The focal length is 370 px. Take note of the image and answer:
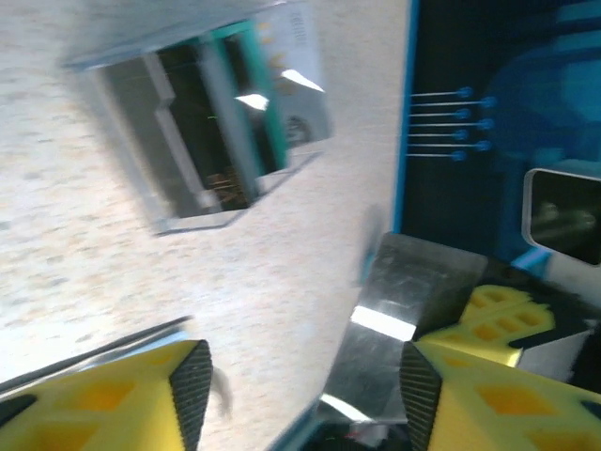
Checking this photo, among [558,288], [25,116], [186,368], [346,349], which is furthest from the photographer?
[558,288]

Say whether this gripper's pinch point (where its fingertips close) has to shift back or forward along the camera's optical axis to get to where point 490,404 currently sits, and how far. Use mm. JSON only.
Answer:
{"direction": "back", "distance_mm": 32}

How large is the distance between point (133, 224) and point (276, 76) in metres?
0.126

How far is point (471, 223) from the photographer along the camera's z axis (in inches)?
25.90

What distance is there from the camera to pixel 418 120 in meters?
0.689

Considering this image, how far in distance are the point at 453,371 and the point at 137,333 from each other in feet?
0.684

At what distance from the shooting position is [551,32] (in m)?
0.571

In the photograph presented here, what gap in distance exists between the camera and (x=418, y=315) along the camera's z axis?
143mm

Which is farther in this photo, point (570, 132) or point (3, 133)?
point (570, 132)

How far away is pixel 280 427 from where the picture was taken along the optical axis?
396mm

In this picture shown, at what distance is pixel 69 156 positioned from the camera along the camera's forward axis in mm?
183

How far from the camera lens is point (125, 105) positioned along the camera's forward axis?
0.196 meters

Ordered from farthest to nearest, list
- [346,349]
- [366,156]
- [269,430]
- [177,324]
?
[366,156]
[269,430]
[177,324]
[346,349]

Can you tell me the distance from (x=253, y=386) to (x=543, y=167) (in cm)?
29.5

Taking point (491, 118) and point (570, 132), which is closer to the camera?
point (570, 132)

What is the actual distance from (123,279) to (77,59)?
12.0 cm

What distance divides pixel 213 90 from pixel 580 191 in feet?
0.595

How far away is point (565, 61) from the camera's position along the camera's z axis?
0.565 meters

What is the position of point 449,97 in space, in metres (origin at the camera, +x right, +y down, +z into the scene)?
(0.270, -0.231, 0.658)

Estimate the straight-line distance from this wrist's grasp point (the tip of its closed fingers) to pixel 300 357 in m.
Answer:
0.346

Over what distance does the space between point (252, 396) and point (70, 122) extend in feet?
0.909

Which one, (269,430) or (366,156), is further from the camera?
(366,156)

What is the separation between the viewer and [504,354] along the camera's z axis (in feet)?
0.461

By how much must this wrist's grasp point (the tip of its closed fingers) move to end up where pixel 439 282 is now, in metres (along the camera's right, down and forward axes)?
(0.053, -0.012, 0.049)

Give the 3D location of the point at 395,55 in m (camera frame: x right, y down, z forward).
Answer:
(0.151, -0.268, 0.576)

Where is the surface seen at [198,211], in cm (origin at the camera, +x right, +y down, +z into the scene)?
(-6.2, -0.8, 22.4)

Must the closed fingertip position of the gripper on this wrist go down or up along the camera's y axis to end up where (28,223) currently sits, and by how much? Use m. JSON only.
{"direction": "up", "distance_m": 0.035}
